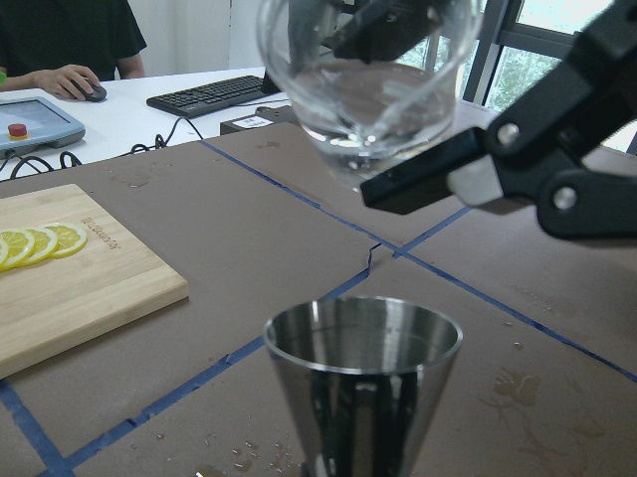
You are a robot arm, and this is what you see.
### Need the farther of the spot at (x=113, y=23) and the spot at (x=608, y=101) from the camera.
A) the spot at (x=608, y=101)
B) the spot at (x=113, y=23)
B) the spot at (x=113, y=23)

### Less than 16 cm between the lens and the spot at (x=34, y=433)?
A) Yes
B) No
B) No

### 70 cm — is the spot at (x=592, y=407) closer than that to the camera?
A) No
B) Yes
B) Yes

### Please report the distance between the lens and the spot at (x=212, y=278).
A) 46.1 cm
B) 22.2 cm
A) 46.1 cm

